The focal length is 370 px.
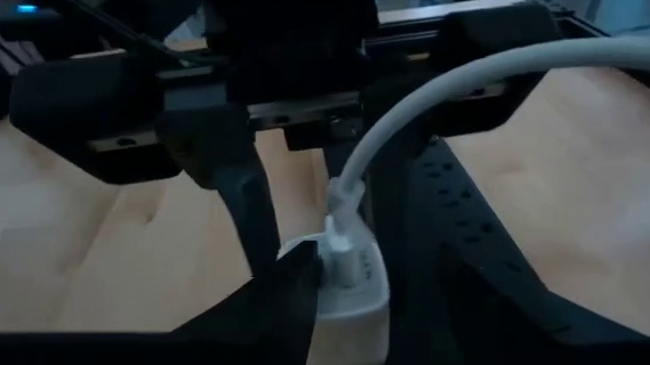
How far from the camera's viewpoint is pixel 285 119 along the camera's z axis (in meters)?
0.15

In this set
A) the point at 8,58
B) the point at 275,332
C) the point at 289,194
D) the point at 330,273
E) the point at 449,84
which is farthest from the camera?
the point at 8,58

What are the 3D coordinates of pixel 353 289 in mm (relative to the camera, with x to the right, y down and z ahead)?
(9, 32, 111)

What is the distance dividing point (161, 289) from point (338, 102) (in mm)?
186

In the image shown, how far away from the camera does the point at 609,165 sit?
11.41 inches

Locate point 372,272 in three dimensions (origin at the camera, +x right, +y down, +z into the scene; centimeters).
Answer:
(1.5, 2.7, 11.3)

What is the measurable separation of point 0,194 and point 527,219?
1.511 feet

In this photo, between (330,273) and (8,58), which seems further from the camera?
(8,58)

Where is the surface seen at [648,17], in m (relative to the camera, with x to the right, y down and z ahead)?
(2.512, -1.285, 2.790)

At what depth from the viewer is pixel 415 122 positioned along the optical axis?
129mm

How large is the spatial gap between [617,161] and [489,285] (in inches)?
11.92

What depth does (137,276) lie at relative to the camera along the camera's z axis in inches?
10.38

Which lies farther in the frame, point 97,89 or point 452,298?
point 97,89

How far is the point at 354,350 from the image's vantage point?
0.371ft

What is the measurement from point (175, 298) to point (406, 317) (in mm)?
152

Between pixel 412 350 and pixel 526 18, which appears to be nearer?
pixel 526 18

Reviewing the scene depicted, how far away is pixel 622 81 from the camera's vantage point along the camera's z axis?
0.39 meters

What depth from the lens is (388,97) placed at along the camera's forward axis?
128 millimetres

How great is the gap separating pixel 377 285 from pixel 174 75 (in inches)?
3.93

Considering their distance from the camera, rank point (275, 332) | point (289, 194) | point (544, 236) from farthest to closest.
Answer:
point (289, 194) → point (544, 236) → point (275, 332)

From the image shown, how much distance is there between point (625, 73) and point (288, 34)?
0.44 metres

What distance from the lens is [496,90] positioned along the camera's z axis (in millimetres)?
147

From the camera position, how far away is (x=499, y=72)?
0.08 metres
